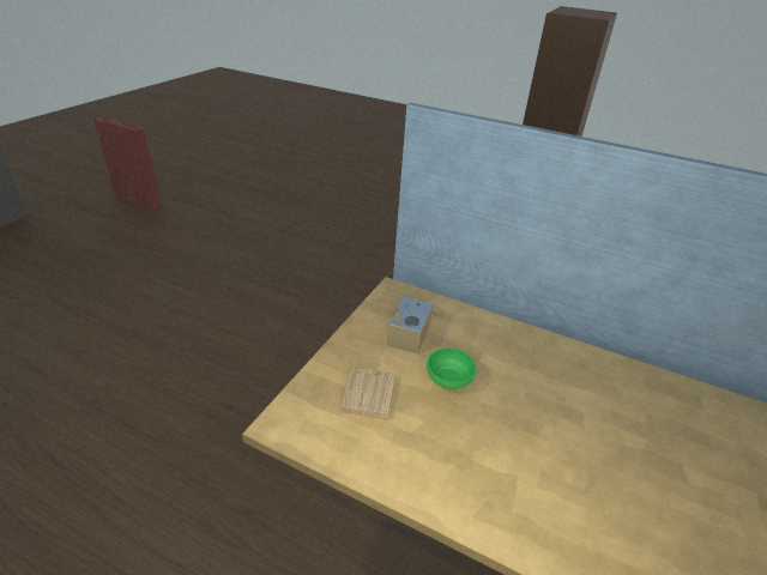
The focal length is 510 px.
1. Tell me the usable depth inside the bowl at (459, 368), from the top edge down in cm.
3.9 centimeters
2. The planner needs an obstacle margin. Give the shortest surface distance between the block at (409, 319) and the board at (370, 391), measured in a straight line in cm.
10.0 centimeters
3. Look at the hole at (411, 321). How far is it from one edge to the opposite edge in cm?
4.0 centimeters
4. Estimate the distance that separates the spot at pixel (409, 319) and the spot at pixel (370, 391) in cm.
21.9 centimeters
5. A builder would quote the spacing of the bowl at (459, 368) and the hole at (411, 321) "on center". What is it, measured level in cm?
14.5 centimeters
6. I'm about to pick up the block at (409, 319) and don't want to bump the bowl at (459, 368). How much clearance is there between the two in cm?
4.6 centimeters
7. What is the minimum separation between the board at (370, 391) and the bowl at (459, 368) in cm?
7.1 centimeters
